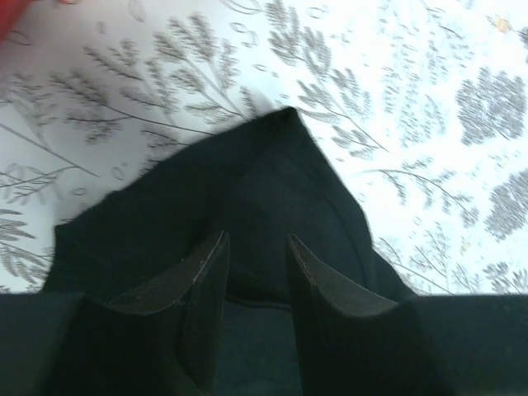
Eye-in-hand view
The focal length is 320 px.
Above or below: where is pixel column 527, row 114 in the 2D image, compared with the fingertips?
Above.
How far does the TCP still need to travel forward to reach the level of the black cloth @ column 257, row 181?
Approximately 3.6 cm.
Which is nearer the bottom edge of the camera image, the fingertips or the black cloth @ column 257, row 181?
The fingertips.
